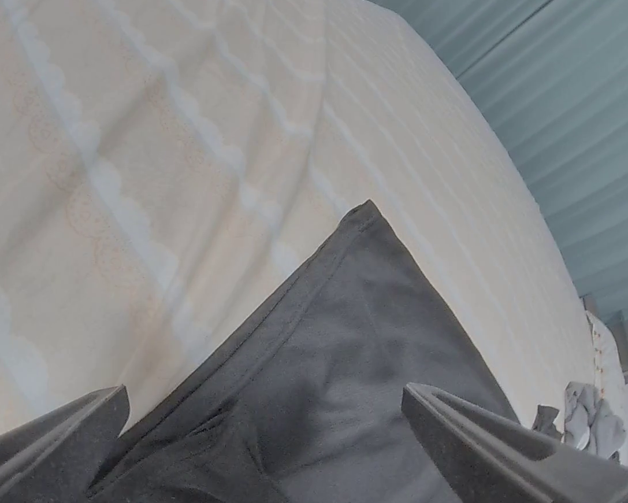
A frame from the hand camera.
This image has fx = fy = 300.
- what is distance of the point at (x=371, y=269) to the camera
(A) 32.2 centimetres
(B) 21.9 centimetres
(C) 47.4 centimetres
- B
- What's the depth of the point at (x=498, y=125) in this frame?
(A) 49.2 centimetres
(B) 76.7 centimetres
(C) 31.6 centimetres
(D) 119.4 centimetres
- D
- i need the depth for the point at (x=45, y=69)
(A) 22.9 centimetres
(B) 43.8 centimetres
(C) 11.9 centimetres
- C
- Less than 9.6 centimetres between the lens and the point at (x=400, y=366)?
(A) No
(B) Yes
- A
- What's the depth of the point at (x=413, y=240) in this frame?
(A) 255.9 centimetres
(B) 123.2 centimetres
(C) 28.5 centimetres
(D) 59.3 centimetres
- C
